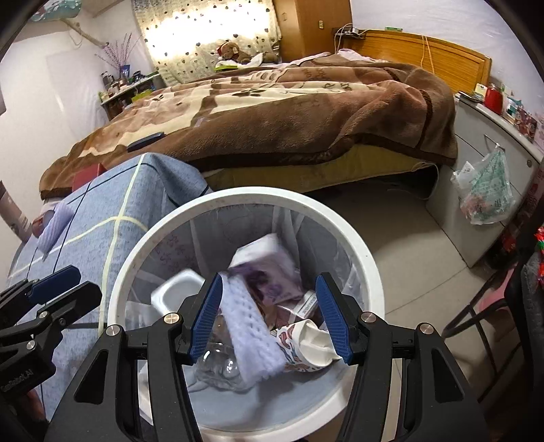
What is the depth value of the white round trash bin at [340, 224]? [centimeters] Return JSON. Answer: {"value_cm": 16.8}
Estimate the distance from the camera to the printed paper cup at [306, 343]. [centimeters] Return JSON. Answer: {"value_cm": 12.5}
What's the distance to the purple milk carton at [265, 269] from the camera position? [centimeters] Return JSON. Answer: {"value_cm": 21.2}
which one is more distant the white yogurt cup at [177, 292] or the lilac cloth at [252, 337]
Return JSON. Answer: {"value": "white yogurt cup"}
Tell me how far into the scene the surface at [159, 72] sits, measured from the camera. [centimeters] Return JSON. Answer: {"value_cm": 159.7}
